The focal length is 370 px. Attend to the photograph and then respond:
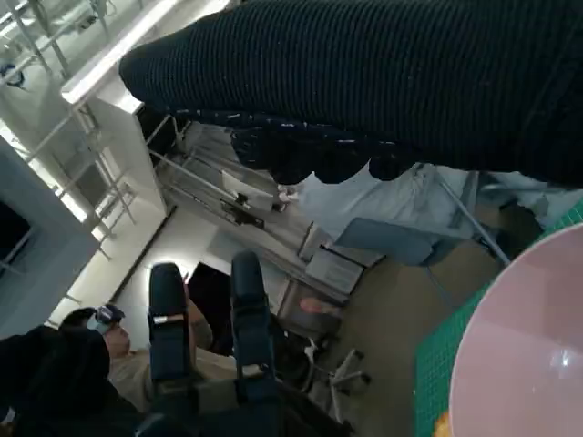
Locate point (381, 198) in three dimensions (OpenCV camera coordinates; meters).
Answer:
(0.259, -0.052, 1.048)

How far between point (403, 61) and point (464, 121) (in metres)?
0.016

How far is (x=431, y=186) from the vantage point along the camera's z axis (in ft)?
3.494

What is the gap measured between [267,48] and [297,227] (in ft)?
12.283

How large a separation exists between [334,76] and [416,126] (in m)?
0.019

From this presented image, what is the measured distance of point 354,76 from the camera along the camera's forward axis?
0.071m

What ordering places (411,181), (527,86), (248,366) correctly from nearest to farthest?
(527,86) → (248,366) → (411,181)

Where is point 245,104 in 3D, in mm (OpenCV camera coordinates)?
(-10, -24, 79)

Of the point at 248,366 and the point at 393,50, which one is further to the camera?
the point at 248,366

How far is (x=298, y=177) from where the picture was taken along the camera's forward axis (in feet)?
0.446

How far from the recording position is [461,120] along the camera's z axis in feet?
0.220

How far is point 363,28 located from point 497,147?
33 millimetres

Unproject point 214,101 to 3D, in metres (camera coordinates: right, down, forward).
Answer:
(-0.017, -0.026, 0.081)

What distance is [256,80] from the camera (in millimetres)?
76

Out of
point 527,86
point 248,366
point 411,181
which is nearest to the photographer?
point 527,86

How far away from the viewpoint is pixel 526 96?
6.1cm

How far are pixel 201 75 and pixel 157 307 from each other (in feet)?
0.350

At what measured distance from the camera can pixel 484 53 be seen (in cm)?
6.2

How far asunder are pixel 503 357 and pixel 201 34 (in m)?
0.250

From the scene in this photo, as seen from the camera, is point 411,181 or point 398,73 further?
point 411,181

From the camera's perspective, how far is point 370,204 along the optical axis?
1.053 meters

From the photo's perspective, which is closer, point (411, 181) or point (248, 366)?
point (248, 366)

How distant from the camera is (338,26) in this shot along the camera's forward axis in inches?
2.78
